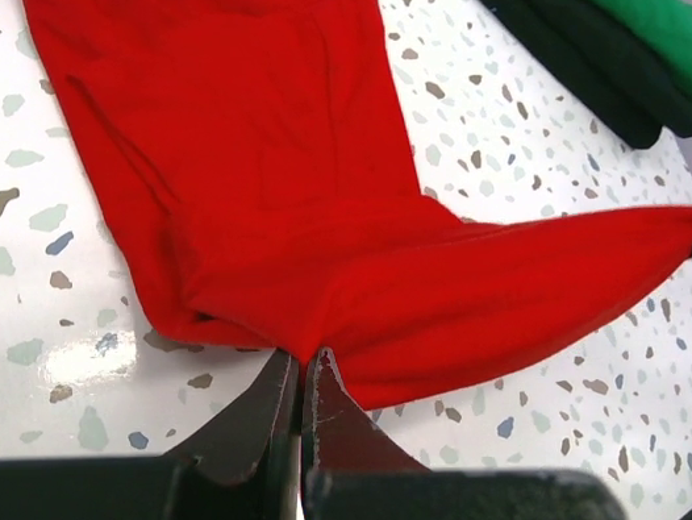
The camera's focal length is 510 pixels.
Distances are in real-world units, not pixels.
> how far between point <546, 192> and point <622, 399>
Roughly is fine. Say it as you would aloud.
one hundred ninety-four millimetres
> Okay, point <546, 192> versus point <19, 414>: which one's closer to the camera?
point <19, 414>
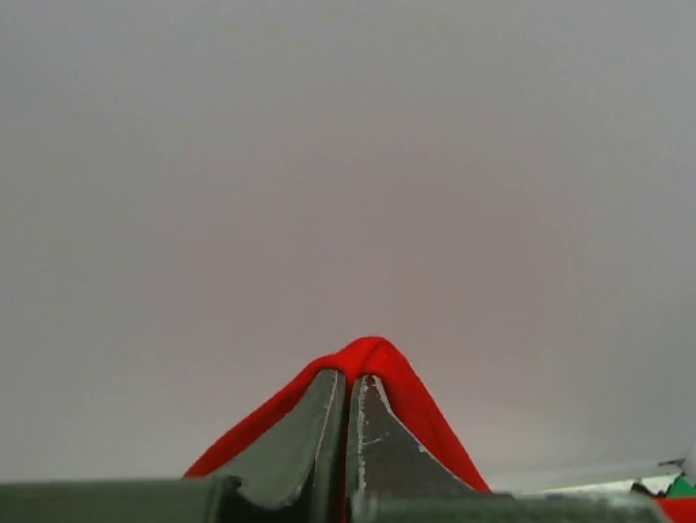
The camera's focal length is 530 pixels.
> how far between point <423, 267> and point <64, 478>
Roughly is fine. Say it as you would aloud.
five hundred nine millimetres
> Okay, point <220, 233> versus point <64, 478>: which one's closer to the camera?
point <220, 233>
